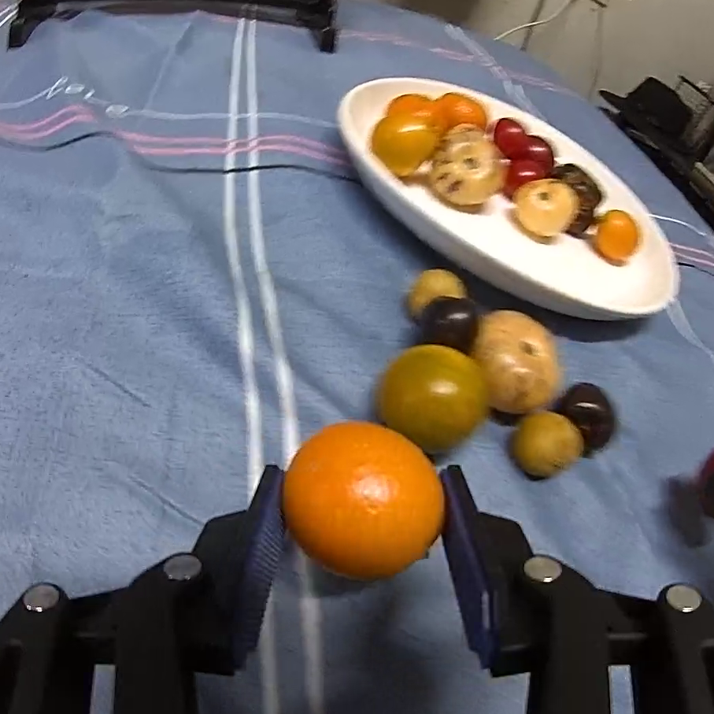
Operator: Before I pick it up, is the orange at (362,498) wider than 5 centimetres? Reply YES or NO.
Robot: NO
Operator: farther from camera: the tan speckled fruit at (516,353) or the black stand at (310,8)? Answer in a sentence.
Robot: The black stand is further away.
